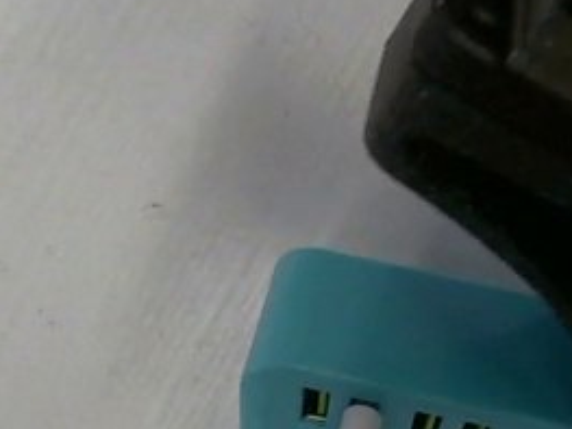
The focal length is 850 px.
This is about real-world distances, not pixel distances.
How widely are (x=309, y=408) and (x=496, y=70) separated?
101mm

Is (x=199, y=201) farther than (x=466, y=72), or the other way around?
(x=199, y=201)

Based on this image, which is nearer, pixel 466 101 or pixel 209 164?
pixel 466 101

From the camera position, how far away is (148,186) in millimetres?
224

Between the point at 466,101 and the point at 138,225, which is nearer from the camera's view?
the point at 466,101

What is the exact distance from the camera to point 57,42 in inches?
9.17

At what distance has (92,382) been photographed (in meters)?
0.215

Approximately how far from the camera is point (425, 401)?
0.500 ft

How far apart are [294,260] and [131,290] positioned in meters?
0.061

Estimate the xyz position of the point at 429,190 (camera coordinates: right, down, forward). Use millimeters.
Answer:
(15, -2, 87)

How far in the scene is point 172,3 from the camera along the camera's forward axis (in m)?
0.233

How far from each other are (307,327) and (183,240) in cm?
6.8

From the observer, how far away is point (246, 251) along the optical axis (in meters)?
0.220

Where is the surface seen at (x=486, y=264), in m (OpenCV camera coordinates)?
(0.052, 0.013, 0.215)

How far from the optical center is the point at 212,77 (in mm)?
229

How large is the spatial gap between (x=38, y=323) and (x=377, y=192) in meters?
0.092

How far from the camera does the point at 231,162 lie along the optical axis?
22.4cm

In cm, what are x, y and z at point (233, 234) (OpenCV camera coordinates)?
(-1.3, 0.5, 22.1)

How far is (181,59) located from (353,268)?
3.41 inches

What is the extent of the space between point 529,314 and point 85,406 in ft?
0.372

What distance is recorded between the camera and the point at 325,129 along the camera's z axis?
225 mm
